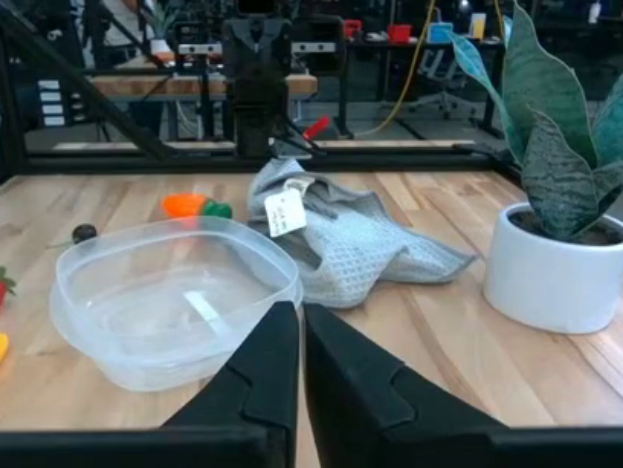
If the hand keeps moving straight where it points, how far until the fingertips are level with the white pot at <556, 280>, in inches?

It's 9.4 in.

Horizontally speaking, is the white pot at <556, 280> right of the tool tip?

yes

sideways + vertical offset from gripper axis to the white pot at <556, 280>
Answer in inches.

The gripper should go 8.2 in right and 4.1 in down.

